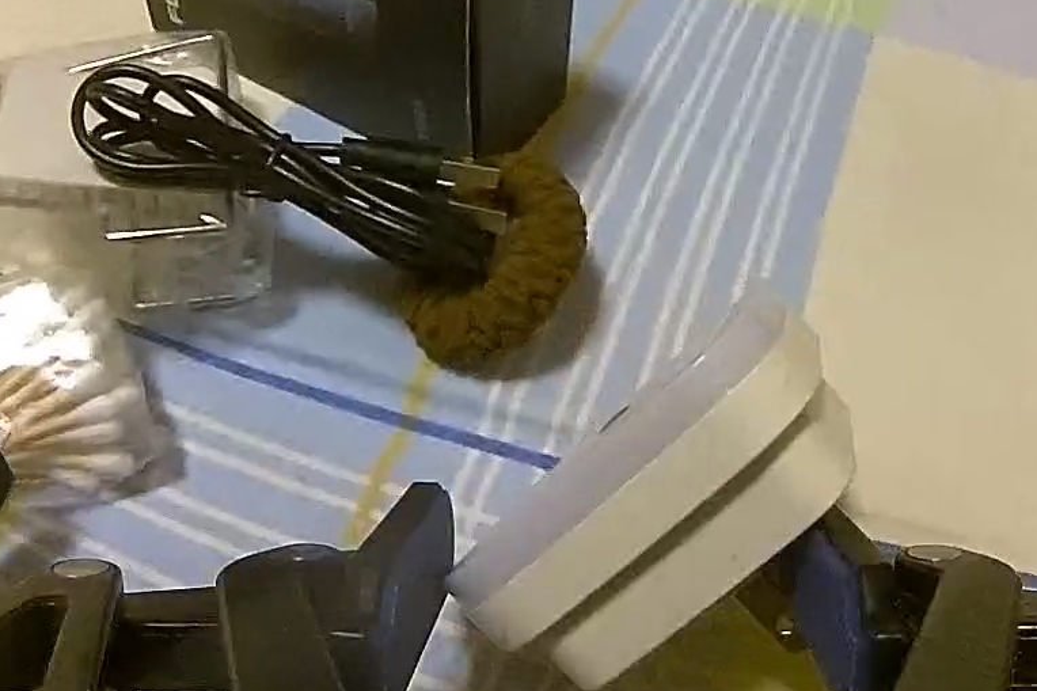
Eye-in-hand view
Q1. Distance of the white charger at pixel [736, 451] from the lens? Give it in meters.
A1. 0.117

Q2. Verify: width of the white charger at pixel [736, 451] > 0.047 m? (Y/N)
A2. N

